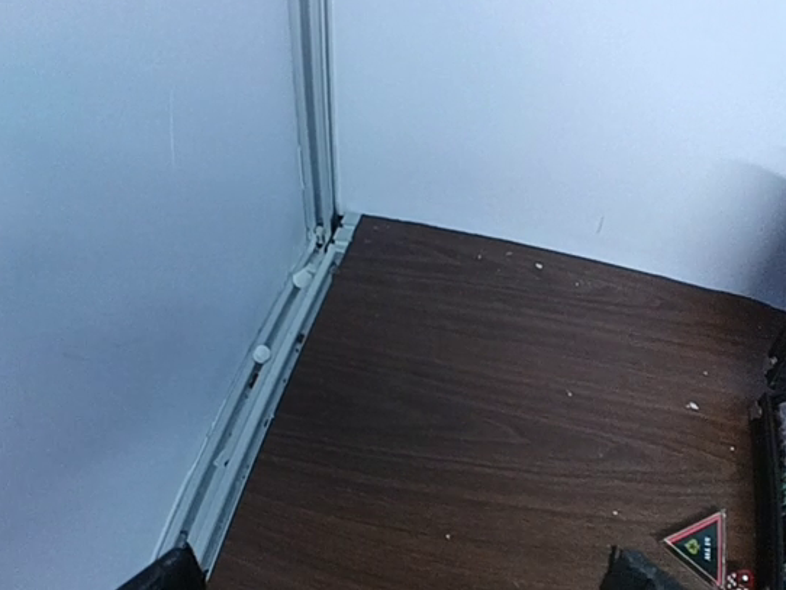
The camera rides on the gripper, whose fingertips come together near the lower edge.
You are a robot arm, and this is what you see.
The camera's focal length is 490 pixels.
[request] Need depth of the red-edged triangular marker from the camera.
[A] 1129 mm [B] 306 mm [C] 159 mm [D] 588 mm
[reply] [B] 306 mm
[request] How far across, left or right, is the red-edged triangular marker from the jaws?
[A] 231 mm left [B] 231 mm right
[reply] [B] 231 mm right
